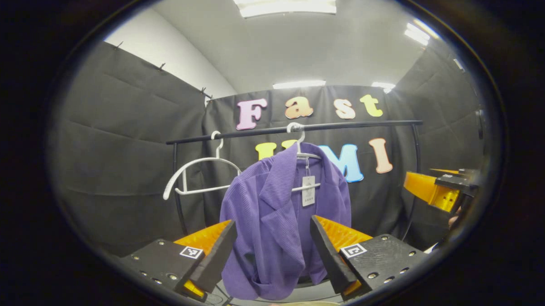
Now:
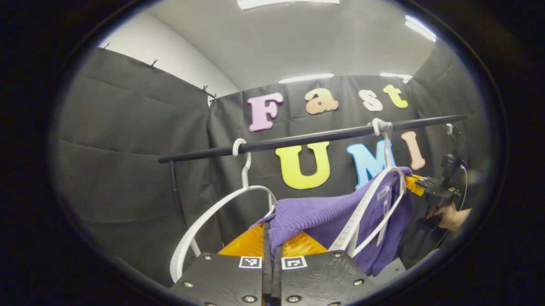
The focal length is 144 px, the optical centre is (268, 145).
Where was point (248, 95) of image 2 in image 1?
[239, 98]
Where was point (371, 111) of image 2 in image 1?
[342, 118]
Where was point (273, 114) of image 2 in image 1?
[257, 116]
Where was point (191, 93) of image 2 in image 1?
[191, 93]
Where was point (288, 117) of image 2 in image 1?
[269, 120]
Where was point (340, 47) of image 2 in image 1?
[333, 57]
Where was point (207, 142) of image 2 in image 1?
[201, 137]
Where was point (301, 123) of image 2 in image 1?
[279, 126]
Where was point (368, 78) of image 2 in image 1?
[347, 88]
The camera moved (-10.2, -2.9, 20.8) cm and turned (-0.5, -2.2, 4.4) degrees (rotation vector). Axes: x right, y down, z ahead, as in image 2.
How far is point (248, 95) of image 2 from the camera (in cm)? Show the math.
Same point in image 1: (239, 98)
Lens distortion: too large to triangulate
Depth ≈ 114.9 cm
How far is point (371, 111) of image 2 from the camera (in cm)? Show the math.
Same point in image 1: (342, 118)
Lens distortion: too large to triangulate
Depth ≈ 77.3 cm
